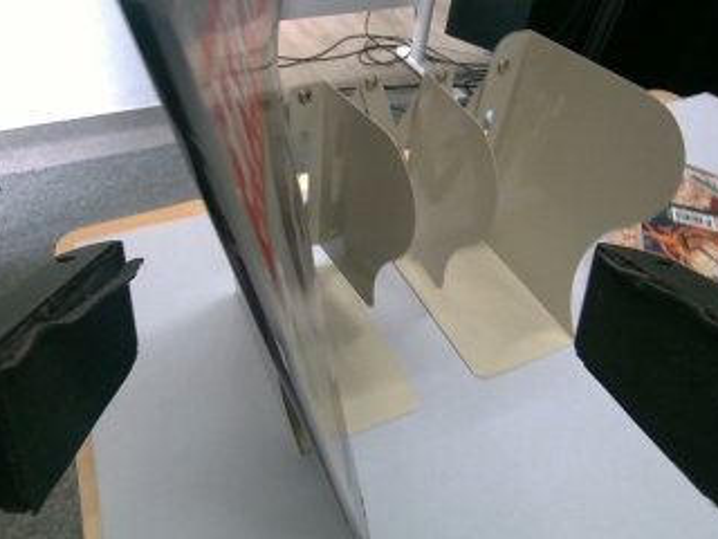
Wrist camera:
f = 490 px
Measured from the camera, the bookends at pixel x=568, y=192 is 33 centimeters away.
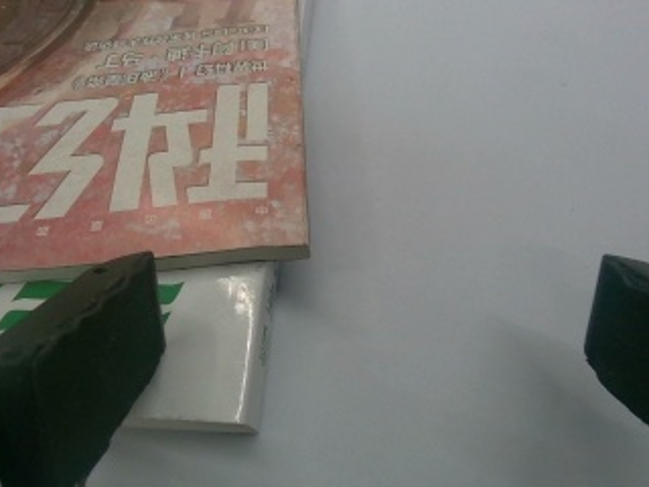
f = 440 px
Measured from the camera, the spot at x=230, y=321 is 10 centimeters away.
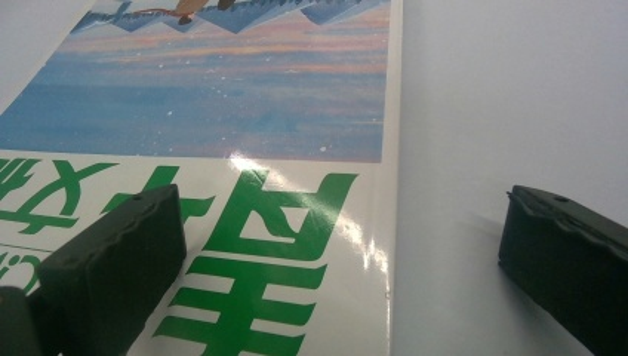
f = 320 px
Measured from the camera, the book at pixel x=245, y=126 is 12 centimeters away.
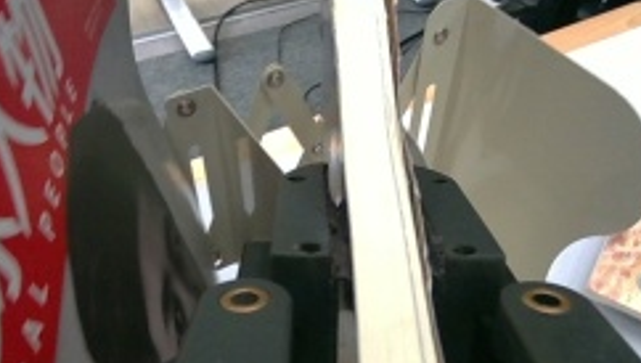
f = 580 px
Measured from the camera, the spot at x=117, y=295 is 16 centimeters away.
